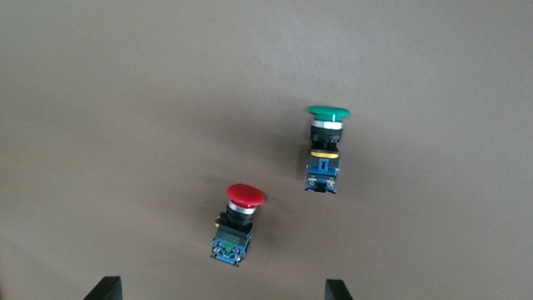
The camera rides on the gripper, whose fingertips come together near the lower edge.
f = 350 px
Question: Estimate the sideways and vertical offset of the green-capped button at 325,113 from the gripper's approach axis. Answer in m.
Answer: It's 0.079 m to the right and 0.085 m up in the gripper's frame.

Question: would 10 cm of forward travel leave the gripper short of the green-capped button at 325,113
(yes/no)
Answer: Yes.

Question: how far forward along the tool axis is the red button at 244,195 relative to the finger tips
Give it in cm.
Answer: Around 17.8 cm forward.

